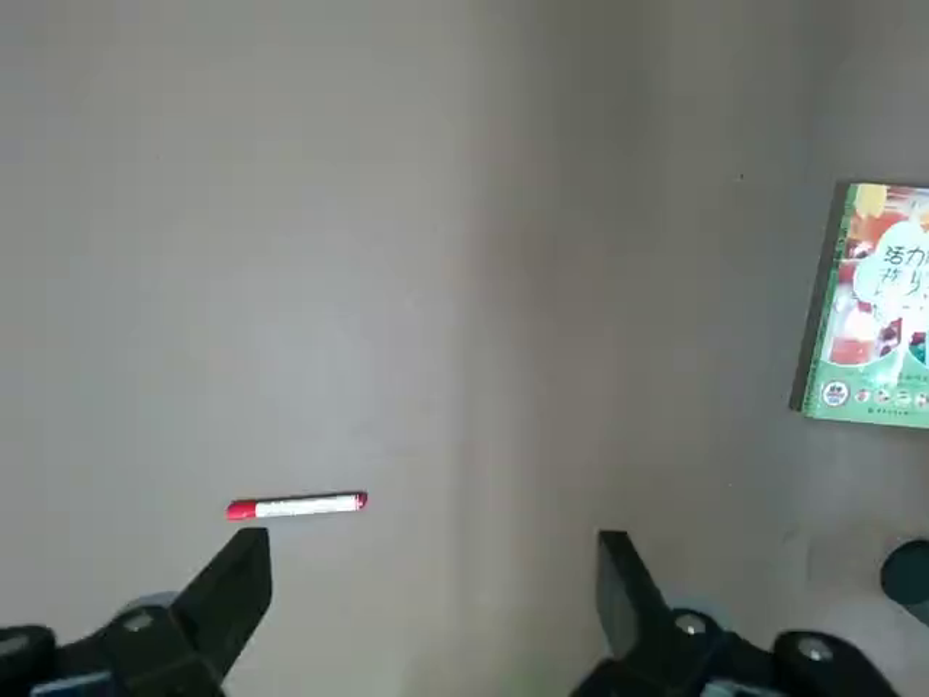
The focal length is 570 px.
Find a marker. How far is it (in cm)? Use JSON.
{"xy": [243, 508], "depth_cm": 59.8}
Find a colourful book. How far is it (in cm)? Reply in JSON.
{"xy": [862, 371], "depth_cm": 58.1}
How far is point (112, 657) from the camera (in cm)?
8.8
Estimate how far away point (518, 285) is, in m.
0.562
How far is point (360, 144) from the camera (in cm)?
52.8
